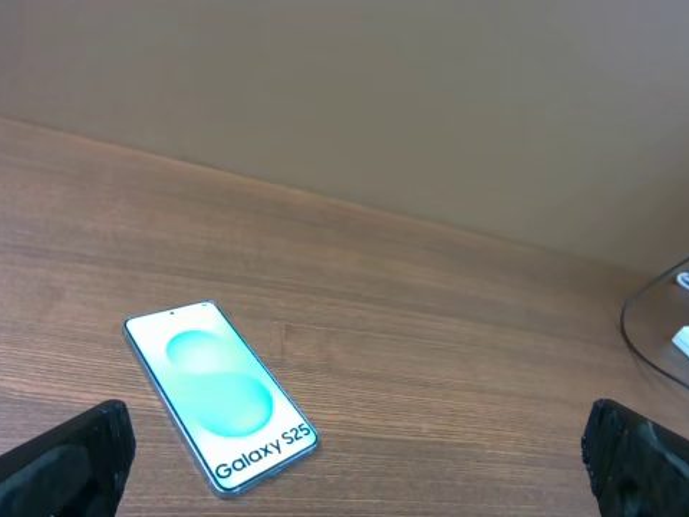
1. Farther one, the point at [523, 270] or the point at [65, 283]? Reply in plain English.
Of the point at [523, 270] and the point at [65, 283], the one with the larger depth is the point at [523, 270].
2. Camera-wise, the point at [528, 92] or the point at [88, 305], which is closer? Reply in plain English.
The nearer to the camera, of the point at [528, 92] and the point at [88, 305], is the point at [88, 305].
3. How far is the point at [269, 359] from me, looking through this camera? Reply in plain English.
The camera's distance to the point at [269, 359] comes out to 0.347 meters.
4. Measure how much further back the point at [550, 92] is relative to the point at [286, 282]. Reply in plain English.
Along the depth axis, the point at [550, 92] lies beyond the point at [286, 282] by 0.161 meters.
